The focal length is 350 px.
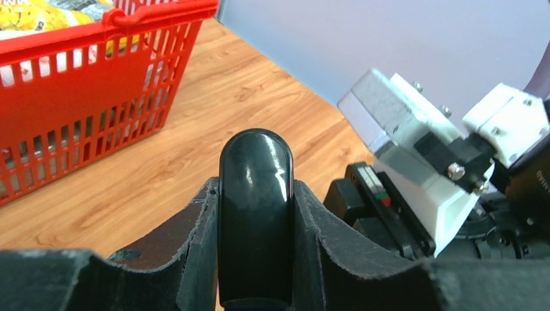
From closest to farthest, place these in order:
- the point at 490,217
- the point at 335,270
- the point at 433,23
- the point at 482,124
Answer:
1. the point at 335,270
2. the point at 482,124
3. the point at 490,217
4. the point at 433,23

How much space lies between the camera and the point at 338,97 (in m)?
0.836

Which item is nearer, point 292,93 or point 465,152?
point 465,152

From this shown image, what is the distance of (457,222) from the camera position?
0.148 meters

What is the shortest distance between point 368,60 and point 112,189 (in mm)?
565

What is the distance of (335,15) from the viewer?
75.5 cm

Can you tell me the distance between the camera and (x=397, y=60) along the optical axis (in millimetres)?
721

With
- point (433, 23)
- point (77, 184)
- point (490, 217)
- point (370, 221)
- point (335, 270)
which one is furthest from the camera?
point (433, 23)

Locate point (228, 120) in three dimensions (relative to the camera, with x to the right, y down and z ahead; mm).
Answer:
(-85, -65, 639)

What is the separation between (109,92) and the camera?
39.5 centimetres

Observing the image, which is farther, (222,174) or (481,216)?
(481,216)

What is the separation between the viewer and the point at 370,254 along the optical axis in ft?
0.253

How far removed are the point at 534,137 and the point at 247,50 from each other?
0.765 m

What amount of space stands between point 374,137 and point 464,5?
2.000ft

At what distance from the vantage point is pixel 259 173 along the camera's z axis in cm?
12.5

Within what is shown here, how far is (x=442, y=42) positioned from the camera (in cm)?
65.9

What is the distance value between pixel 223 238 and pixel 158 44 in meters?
0.341

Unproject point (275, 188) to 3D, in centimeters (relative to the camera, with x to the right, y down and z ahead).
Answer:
(0.0, 1.2, 12.5)

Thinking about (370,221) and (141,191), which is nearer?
(370,221)

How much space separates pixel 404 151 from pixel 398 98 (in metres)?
0.021

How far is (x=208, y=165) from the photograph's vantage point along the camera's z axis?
55.2 cm

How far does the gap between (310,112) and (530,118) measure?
63.0 cm

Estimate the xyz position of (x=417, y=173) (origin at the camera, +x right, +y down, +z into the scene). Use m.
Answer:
(0.055, 0.007, 0.139)
